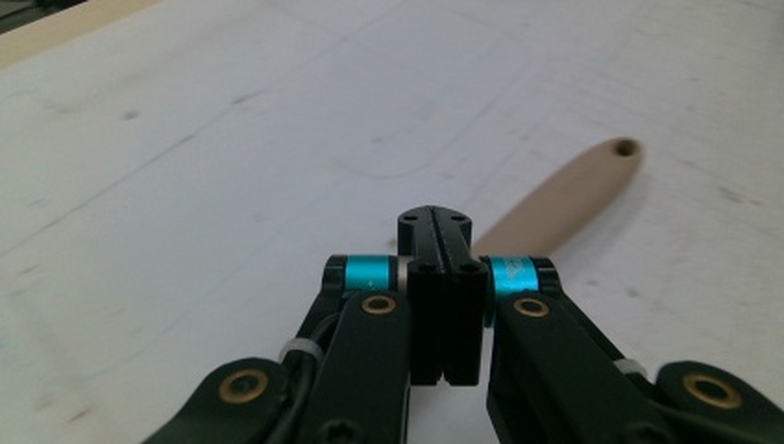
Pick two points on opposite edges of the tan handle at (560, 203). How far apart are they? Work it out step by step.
Physical size ≈ 2.3 cm
Edges: (544, 184), (580, 226)
Size in the image = sqrt((580 - 544)^2 + (226 - 184)^2) = 55 px
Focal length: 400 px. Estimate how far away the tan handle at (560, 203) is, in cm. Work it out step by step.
Distance = focal length * physical size / size in the image = 400 * 2.3 / 55 = 16.7 cm
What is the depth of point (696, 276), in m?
0.145
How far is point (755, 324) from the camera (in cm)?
13.4
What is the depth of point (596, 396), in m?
0.049
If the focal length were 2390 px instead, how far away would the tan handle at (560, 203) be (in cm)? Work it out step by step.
Distance = focal length * physical size / size in the image = 2390 * 2.3 / 55 = 99.9 cm
